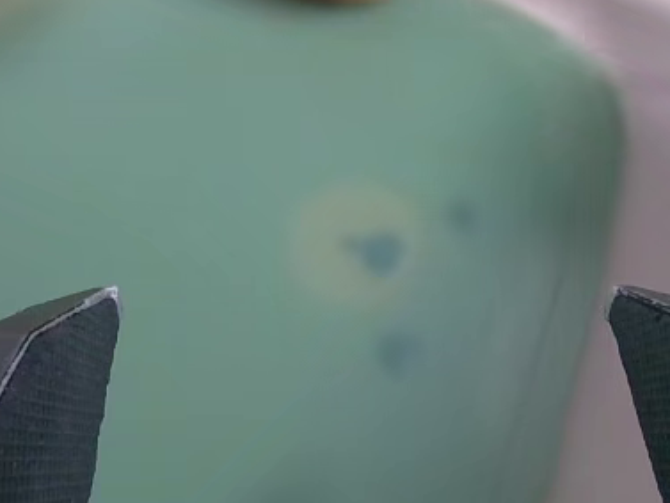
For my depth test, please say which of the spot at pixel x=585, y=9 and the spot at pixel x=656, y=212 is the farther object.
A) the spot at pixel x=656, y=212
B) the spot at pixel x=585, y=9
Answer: B
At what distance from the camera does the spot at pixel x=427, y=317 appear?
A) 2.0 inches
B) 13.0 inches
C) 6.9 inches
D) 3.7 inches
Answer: C
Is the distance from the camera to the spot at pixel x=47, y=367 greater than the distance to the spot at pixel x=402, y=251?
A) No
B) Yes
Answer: A
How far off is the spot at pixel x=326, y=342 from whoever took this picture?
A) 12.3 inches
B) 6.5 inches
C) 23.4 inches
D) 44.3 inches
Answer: B
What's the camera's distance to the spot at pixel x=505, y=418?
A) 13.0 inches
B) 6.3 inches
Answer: B
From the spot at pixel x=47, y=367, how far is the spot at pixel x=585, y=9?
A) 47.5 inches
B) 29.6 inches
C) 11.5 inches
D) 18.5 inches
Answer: C
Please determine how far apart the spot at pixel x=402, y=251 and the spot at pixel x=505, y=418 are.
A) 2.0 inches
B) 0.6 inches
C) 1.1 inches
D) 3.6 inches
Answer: A
